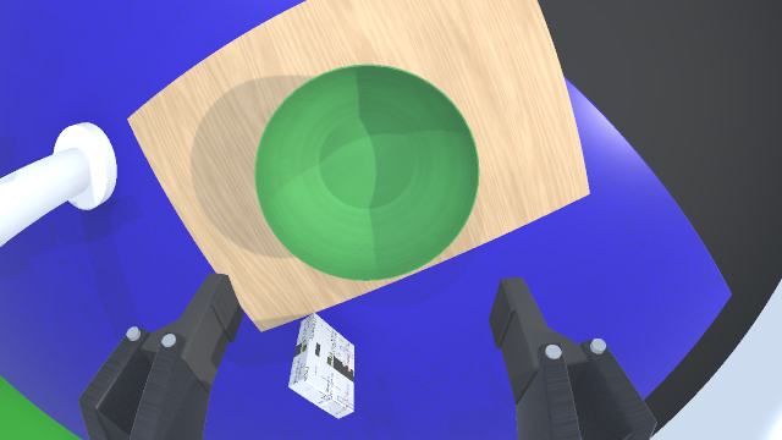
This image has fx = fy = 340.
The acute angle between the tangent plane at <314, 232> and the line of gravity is 37 degrees.
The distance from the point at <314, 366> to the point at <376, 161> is 18.7 centimeters.
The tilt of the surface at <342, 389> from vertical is 0 degrees.
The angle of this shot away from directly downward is 23 degrees.
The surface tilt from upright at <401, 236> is 42 degrees.
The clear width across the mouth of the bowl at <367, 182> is 15.5 centimeters.
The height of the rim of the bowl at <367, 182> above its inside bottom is 5.5 centimeters.
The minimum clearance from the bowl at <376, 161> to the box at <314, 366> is 8.7 centimeters.
